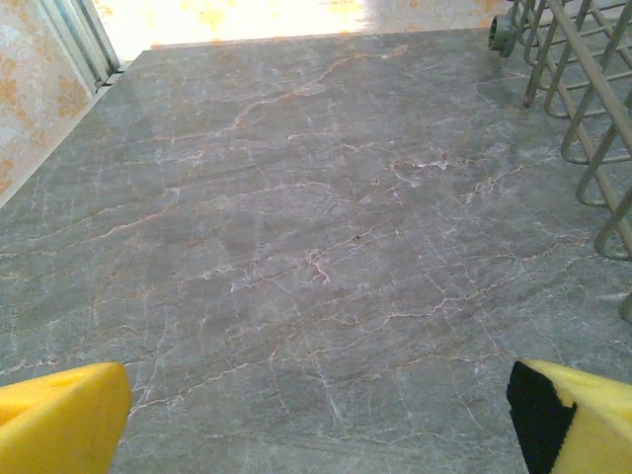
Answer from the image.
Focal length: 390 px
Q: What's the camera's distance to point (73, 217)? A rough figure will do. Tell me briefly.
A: Depth: 252 millimetres.
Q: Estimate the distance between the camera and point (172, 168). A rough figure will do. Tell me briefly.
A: Roughly 277 millimetres from the viewpoint.
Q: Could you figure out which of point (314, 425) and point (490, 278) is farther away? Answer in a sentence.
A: Point (490, 278) is further away.
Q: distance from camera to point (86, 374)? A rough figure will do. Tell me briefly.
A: Estimated at 83 millimetres.
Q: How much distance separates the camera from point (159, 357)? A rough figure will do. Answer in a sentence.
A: The camera is 178 millimetres from point (159, 357).
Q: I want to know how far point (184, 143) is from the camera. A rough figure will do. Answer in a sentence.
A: I'd estimate 296 millimetres.
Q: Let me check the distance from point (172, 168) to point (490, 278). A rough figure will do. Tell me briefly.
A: Close to 218 millimetres.
